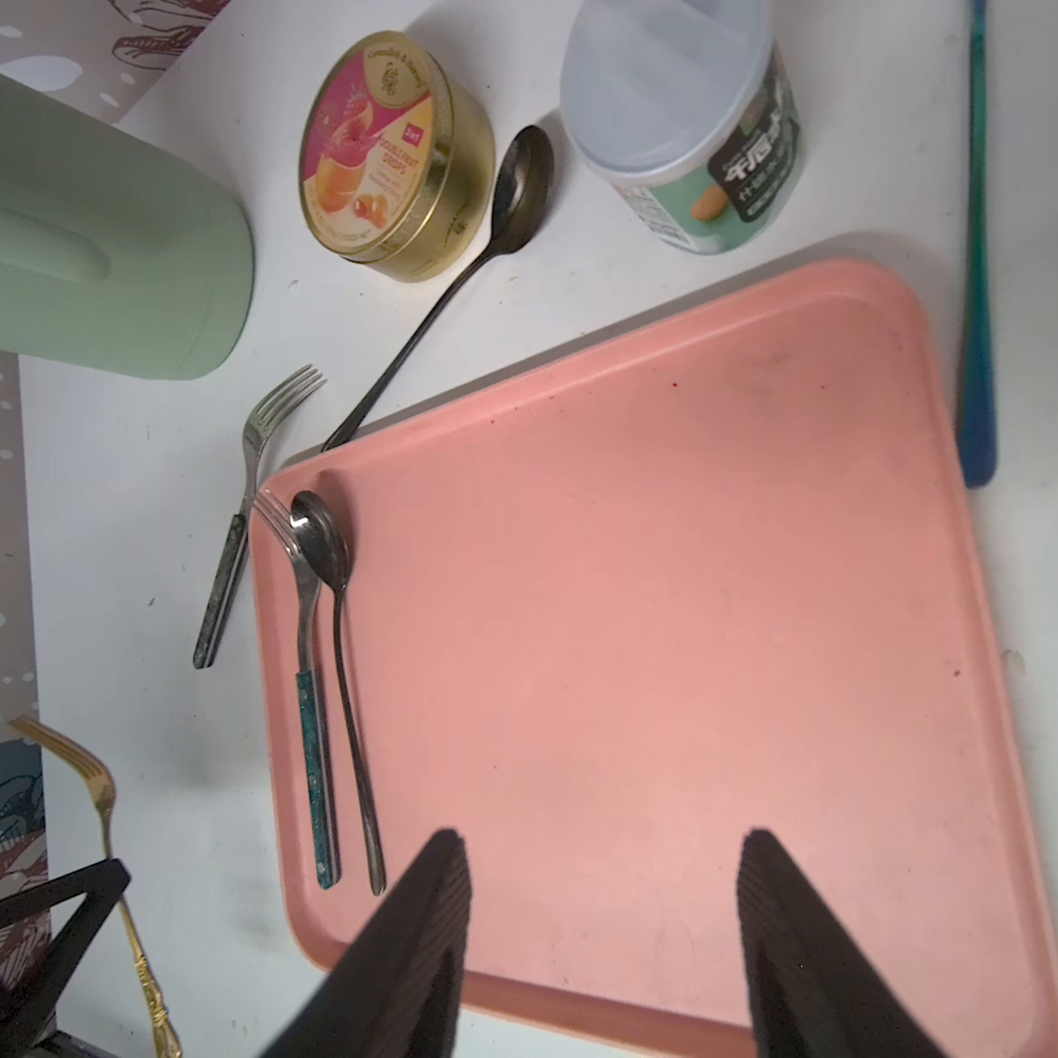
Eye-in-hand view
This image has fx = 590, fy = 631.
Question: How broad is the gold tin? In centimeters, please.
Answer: about 10.4 cm

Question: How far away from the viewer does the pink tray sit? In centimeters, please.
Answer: about 24.8 cm

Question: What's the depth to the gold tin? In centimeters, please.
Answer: about 27.7 cm

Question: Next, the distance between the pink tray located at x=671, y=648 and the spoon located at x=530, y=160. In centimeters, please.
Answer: about 20.6 cm

